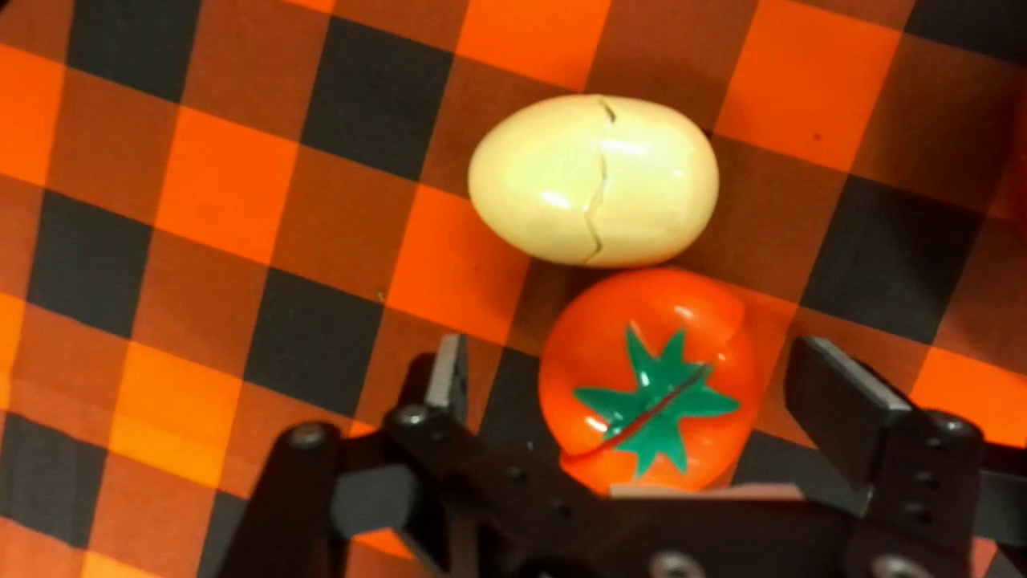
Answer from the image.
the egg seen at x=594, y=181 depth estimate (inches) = 5.5
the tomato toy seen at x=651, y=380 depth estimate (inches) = 5.7
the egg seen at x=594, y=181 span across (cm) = 4.2
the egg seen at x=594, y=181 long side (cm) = 6.3
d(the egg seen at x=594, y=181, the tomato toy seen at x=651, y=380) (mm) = 50
